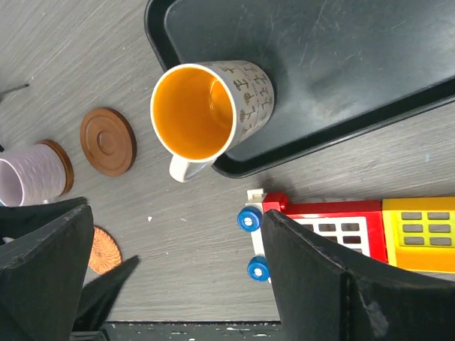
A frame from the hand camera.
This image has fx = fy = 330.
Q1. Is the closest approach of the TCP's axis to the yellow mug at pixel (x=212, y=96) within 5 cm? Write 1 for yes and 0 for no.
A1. 0

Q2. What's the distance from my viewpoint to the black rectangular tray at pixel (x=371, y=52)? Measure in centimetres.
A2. 30.6 cm

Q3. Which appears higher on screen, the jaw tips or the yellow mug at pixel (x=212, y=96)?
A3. the yellow mug at pixel (x=212, y=96)

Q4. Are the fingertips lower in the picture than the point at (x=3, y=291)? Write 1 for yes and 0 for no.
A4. 0

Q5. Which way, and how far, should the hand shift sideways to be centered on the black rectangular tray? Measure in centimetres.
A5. 18.2 cm to the right

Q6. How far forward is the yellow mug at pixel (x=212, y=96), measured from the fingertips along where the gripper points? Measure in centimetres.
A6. 22.4 cm

